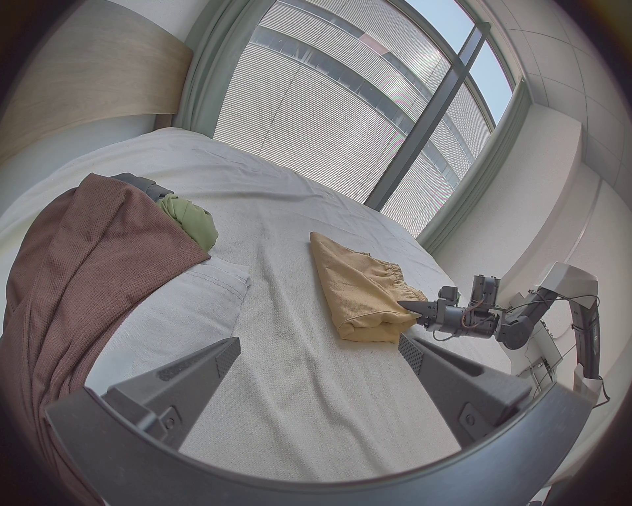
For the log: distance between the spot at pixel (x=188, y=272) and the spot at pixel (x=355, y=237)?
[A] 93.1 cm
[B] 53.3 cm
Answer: B
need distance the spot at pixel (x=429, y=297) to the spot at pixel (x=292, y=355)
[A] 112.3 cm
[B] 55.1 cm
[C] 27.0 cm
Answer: B
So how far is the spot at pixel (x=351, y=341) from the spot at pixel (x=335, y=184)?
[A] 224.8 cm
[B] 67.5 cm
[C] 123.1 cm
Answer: C
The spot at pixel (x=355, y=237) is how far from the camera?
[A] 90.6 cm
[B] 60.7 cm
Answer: B
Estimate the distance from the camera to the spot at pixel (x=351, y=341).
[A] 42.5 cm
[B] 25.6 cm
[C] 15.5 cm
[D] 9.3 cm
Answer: B
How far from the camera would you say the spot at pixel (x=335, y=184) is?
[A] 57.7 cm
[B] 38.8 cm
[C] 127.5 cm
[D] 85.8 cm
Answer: C
